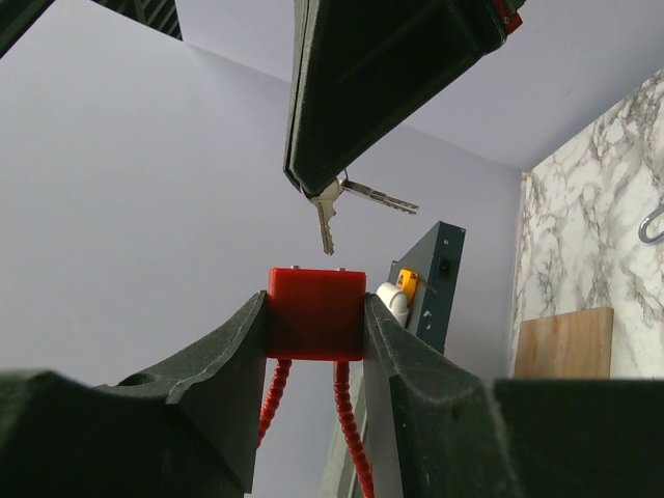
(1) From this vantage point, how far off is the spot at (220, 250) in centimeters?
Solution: 81.2cm
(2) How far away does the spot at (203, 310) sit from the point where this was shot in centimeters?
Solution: 76.5cm
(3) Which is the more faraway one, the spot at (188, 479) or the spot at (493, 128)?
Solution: the spot at (493, 128)
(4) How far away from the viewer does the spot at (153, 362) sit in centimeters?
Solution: 71.4cm
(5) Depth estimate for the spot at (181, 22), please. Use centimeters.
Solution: 91.9cm
